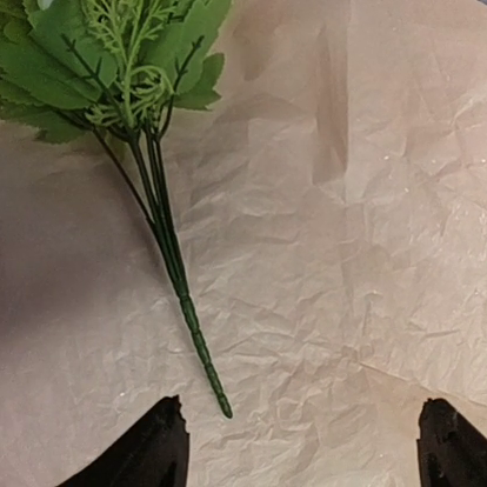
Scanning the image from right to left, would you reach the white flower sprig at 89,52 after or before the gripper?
After
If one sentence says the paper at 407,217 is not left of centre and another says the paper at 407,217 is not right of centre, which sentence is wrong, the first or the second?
The second
